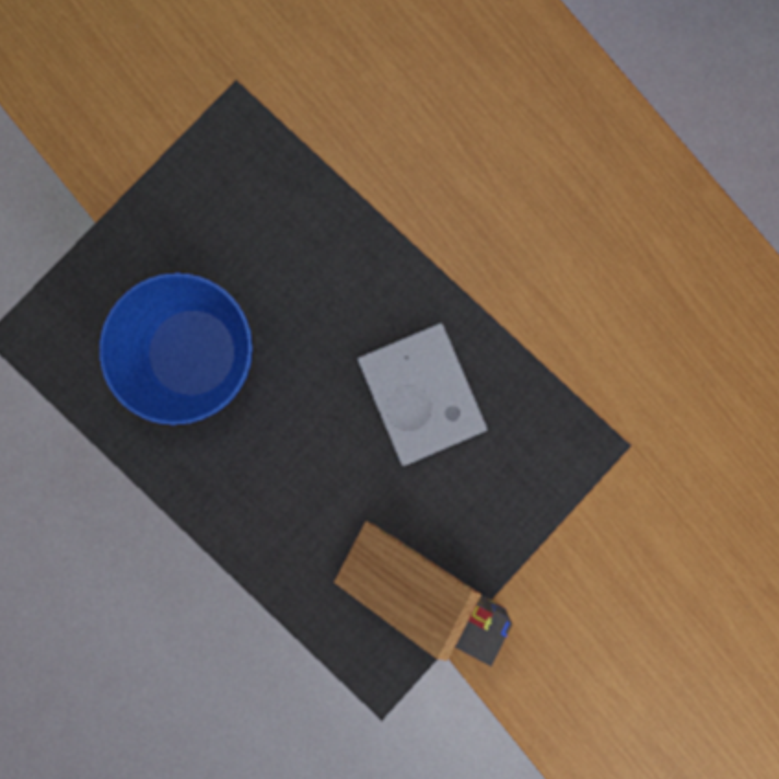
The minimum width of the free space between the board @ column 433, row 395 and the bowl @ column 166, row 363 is 10.9 centimetres.
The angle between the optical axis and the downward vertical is 2 deg.
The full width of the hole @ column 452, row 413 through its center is 1.6 centimetres.
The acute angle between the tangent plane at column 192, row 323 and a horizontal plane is 0 deg.
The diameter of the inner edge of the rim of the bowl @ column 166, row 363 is 14.1 centimetres.
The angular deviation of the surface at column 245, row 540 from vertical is 90 deg.
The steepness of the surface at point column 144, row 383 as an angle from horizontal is 60 deg.
